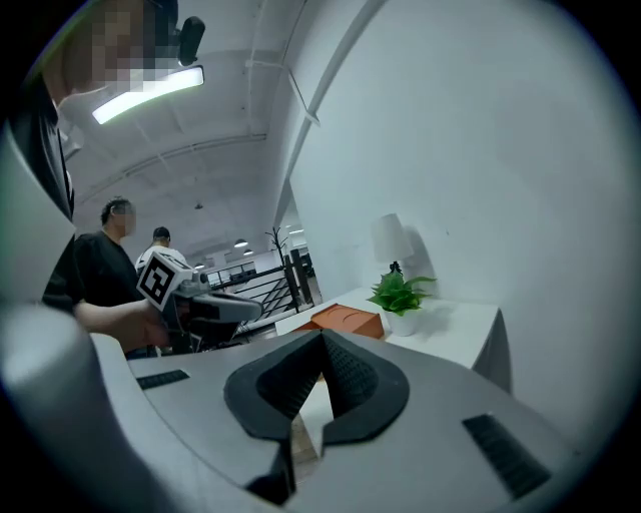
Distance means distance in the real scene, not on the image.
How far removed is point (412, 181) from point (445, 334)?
1.796ft

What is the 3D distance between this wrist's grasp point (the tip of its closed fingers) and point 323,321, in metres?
0.47

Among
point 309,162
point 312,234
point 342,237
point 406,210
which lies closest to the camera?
point 406,210

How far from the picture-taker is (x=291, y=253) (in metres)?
3.14

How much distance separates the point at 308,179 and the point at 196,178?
130.35 inches

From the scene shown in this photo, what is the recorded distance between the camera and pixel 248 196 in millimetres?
4190

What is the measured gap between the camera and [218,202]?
3816 mm

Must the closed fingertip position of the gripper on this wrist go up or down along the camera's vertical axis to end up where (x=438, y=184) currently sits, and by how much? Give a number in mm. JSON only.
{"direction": "up", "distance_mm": 298}

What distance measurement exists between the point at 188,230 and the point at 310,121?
5200mm

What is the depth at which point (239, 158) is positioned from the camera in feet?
9.06

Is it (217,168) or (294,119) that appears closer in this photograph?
(294,119)

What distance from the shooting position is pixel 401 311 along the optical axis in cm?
36.4

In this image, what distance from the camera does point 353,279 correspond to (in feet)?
3.67

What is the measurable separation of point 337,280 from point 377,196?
87.2 cm

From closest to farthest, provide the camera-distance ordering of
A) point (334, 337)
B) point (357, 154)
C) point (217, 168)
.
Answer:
1. point (334, 337)
2. point (357, 154)
3. point (217, 168)

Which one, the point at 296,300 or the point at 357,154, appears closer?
the point at 357,154

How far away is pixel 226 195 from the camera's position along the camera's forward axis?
3810mm

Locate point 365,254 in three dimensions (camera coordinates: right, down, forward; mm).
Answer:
(267, 2, 919)

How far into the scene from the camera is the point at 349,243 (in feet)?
3.46

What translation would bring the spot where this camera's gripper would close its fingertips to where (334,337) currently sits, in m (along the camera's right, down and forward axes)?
(0.015, 0.004, -0.011)

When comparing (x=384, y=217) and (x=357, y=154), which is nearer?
(x=384, y=217)

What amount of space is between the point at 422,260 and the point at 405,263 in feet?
0.31

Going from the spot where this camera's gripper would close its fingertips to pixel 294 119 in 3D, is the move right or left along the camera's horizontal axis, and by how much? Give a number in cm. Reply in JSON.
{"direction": "left", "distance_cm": 25.5}

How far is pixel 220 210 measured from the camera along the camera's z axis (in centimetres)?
409.1

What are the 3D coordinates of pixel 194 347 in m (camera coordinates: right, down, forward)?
(-0.197, 0.143, 0.170)

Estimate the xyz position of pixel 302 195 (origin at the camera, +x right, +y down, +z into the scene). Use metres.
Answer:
(-0.219, -0.673, 1.653)

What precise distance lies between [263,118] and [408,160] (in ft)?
8.71
